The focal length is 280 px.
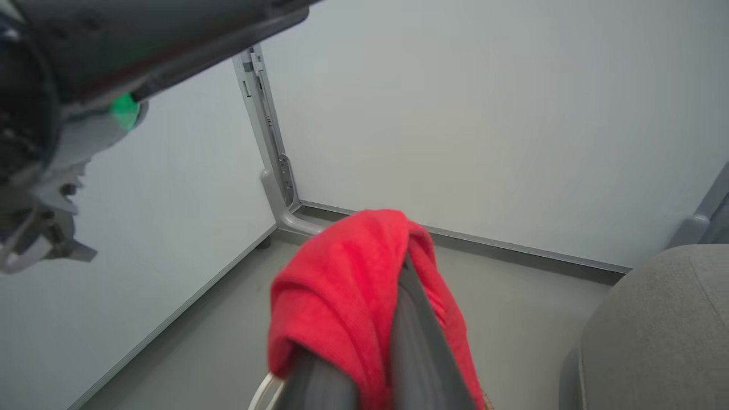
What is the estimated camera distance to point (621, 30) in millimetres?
406

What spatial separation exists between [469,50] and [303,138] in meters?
0.464

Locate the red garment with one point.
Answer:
(342,296)

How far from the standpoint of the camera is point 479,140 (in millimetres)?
586

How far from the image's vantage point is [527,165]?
57.2 centimetres

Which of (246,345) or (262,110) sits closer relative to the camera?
(246,345)

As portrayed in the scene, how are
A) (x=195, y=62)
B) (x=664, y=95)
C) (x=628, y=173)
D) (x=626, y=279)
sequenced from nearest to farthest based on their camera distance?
1. (x=195, y=62)
2. (x=626, y=279)
3. (x=664, y=95)
4. (x=628, y=173)

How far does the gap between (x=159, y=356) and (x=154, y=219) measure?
0.318 meters

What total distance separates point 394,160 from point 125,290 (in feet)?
1.981

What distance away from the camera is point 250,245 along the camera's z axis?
0.734m

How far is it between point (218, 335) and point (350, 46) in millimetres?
701

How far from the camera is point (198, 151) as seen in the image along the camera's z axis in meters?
0.558

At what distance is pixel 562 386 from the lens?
47.5 cm

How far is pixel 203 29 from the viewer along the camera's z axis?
0.076m

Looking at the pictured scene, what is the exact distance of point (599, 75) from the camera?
44.7 centimetres

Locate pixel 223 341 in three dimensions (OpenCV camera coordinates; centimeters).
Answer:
(-31.0, 30.2, 60.7)

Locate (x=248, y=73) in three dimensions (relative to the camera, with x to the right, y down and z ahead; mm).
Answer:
(-267, -304, 637)

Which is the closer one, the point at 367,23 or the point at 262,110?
the point at 367,23
